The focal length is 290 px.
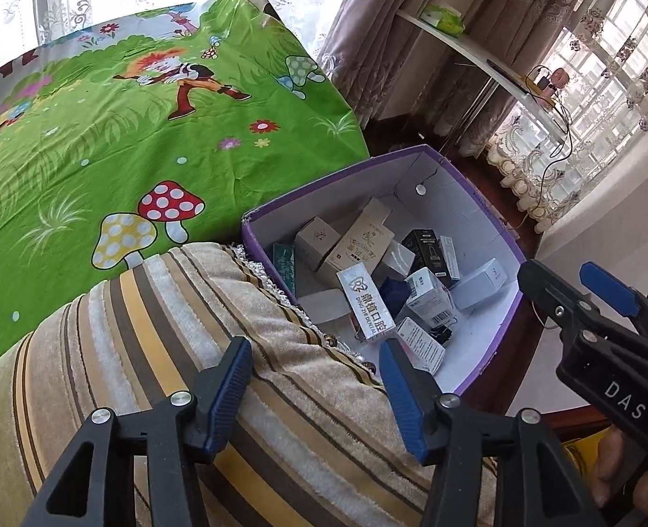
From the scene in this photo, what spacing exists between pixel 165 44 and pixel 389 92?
1.062 metres

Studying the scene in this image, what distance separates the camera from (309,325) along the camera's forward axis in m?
0.175

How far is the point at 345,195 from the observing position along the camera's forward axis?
35.4cm

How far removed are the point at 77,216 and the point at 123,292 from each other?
0.145 meters

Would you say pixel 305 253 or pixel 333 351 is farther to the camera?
pixel 305 253

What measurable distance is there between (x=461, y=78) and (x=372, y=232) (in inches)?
55.92

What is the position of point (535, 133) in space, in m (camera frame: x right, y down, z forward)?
(1.127, -0.689, 1.123)

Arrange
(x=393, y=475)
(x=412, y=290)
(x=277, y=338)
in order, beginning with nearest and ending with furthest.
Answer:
(x=393, y=475) → (x=277, y=338) → (x=412, y=290)

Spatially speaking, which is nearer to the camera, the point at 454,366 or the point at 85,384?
the point at 85,384

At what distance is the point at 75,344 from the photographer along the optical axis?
0.336 feet

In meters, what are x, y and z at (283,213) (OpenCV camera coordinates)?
(-0.040, -0.050, 0.283)

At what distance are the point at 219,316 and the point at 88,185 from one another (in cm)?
22.8

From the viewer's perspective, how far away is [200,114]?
0.979ft

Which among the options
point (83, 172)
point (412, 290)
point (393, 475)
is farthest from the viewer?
point (412, 290)

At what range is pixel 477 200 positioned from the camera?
0.367 m

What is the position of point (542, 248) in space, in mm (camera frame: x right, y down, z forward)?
(1179, -85, 1241)

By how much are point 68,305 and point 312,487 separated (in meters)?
0.178

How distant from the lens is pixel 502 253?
363mm

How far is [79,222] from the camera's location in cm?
19.6

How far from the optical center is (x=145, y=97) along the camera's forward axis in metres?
0.293

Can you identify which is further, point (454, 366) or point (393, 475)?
point (454, 366)

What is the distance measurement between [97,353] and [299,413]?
0.099 metres

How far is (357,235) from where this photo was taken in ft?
1.130
